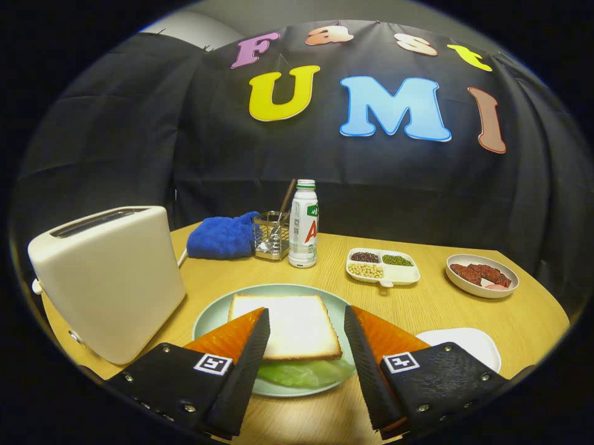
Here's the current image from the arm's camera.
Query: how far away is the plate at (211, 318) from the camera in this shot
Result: Around 20.4 cm.
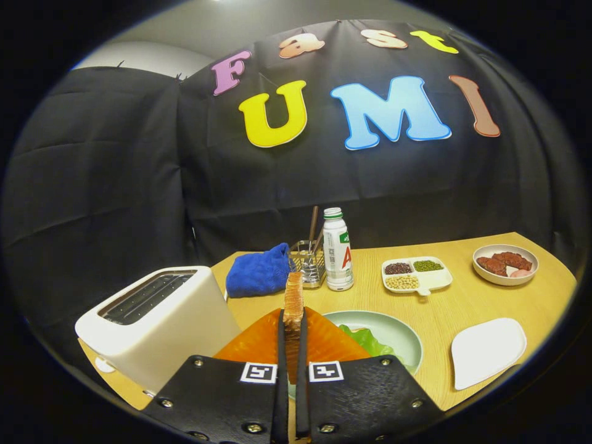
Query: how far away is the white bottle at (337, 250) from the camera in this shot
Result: Around 40.2 cm.
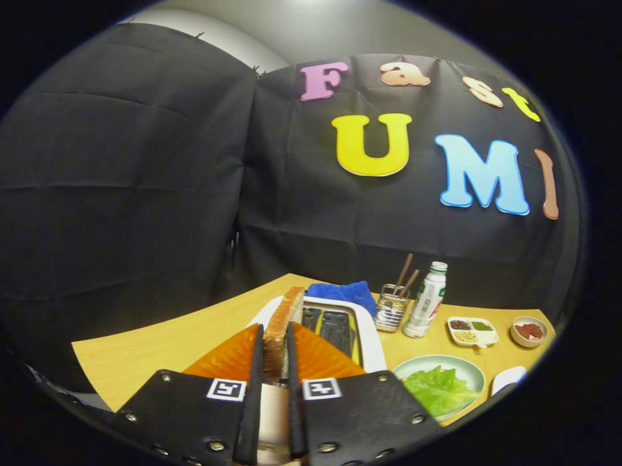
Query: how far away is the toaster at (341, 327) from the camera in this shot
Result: Around 19.0 cm.
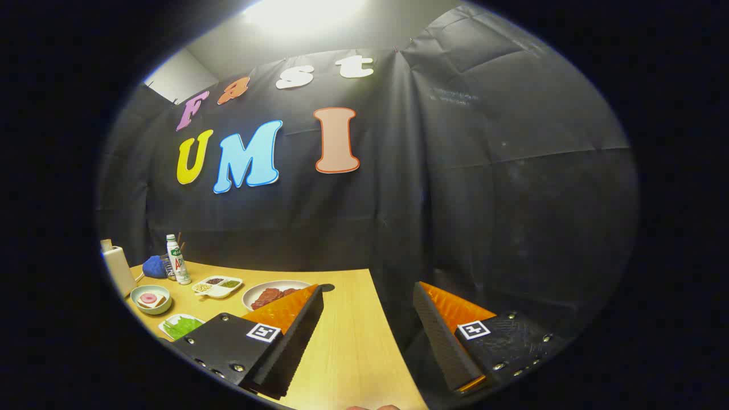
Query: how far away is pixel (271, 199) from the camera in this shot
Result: Around 60.9 cm.
